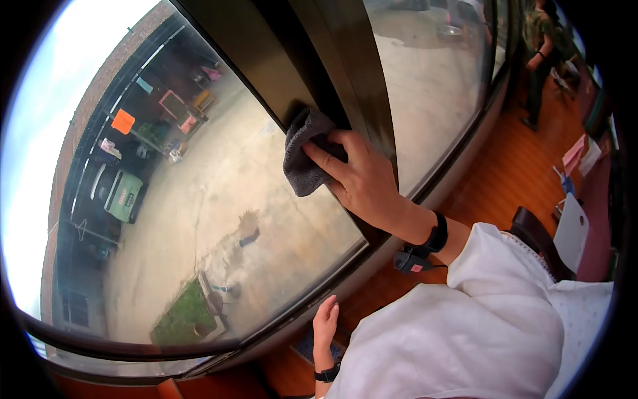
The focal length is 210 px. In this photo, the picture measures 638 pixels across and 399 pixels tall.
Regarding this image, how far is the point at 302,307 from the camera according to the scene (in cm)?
78.8

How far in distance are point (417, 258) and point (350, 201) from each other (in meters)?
0.14

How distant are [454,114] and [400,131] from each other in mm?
632

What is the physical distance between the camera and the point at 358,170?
0.721 feet

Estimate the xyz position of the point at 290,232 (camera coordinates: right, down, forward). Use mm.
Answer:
(-204, 283, 1861)

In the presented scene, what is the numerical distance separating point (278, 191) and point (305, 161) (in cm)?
195.2

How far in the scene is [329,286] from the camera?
0.79 metres

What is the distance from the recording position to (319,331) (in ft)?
1.36

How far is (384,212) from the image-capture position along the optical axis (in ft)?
0.78

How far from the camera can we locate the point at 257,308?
1692 millimetres

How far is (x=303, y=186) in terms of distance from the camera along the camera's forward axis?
240 mm

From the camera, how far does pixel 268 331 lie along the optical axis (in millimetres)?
788

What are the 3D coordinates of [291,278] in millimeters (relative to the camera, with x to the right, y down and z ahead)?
(-188, 682, 1727)

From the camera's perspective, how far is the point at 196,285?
2.04 meters

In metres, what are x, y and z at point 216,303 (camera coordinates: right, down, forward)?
(-0.994, 1.048, 1.750)

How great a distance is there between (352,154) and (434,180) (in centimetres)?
75.9

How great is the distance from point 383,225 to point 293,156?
13.7cm

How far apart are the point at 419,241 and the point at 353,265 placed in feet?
1.89
